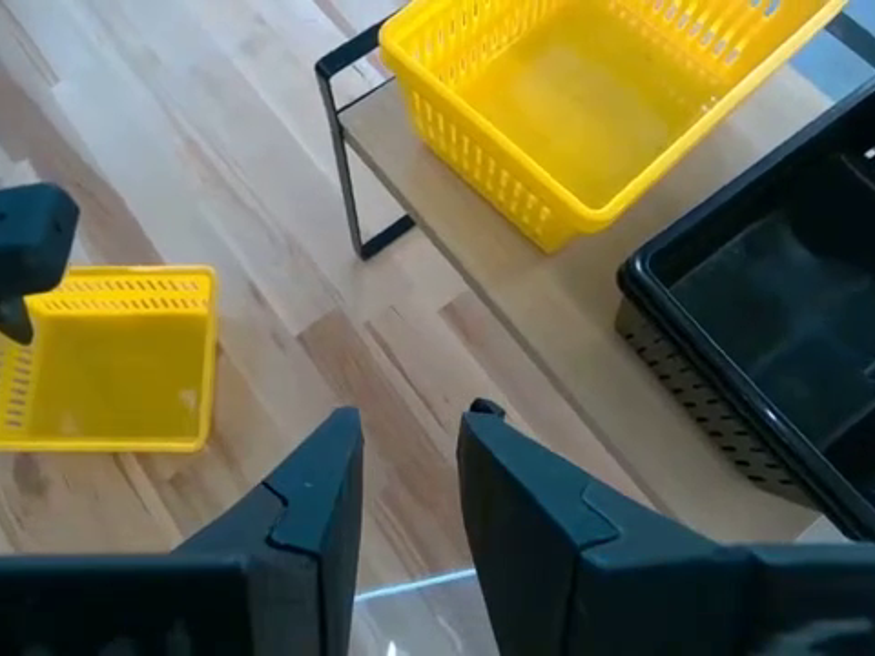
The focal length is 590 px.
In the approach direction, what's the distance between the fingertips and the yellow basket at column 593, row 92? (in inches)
~8.2 inches
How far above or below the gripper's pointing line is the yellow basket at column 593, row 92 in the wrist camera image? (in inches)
Up: 2.5 inches
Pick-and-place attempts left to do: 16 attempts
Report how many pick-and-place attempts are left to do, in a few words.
16 attempts
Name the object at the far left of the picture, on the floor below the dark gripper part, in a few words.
A yellow plastic basket
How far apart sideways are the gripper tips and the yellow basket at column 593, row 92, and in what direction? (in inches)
Right: 4.0 inches
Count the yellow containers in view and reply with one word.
Two
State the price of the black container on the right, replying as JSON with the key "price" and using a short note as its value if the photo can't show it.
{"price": "can't tell from the photo"}
